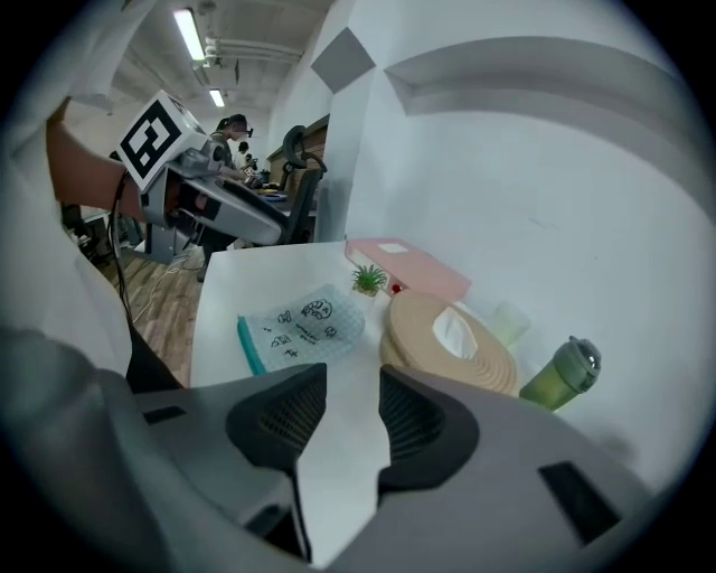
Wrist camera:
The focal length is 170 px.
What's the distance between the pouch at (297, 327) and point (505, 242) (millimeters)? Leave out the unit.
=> 565
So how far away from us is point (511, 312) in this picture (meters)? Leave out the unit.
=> 0.282
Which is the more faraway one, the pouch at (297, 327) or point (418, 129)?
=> point (418, 129)
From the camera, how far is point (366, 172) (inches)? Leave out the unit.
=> 25.2
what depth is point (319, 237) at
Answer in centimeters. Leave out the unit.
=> 104.2
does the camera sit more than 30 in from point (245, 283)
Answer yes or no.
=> No.
